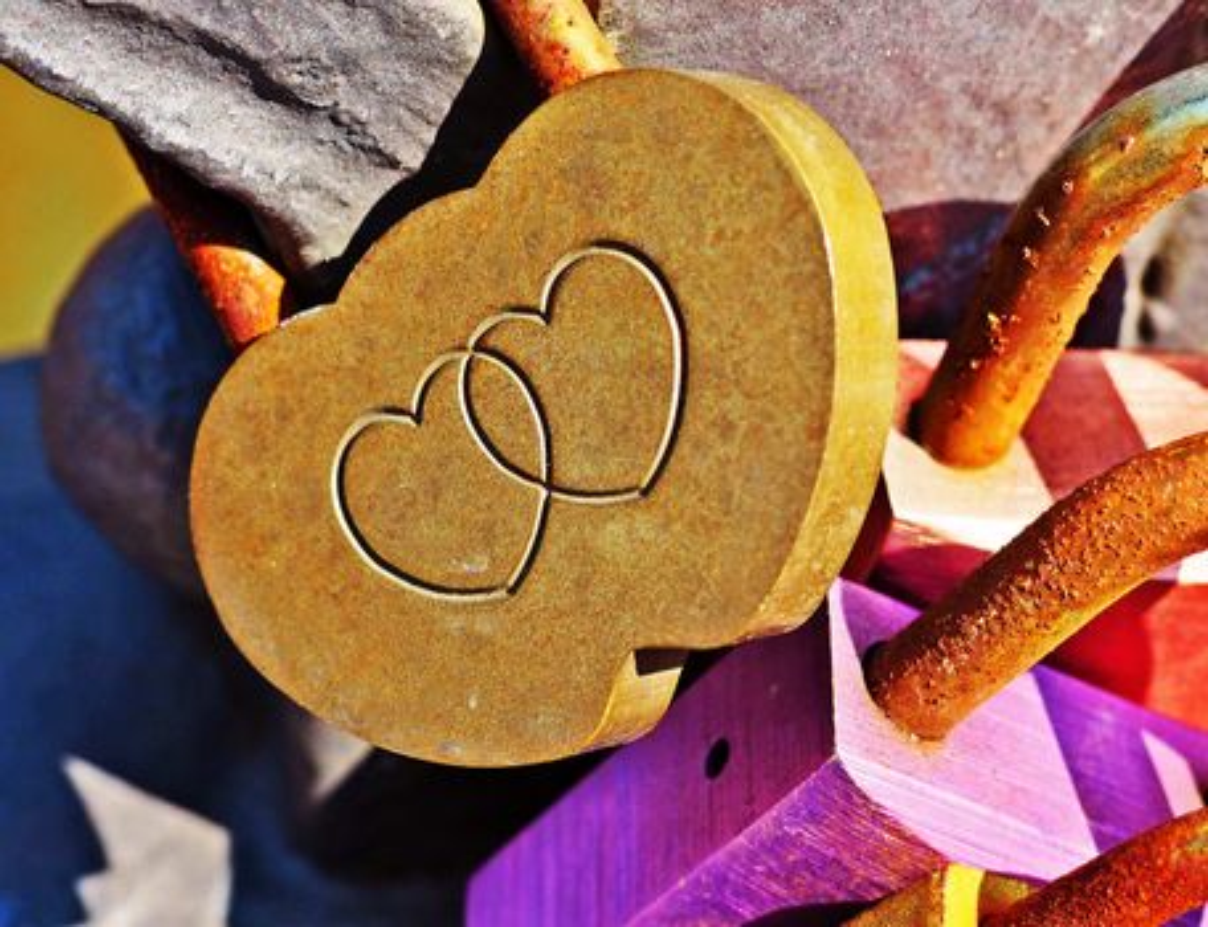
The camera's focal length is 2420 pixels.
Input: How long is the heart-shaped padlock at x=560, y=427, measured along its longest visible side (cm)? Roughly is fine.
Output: 5cm
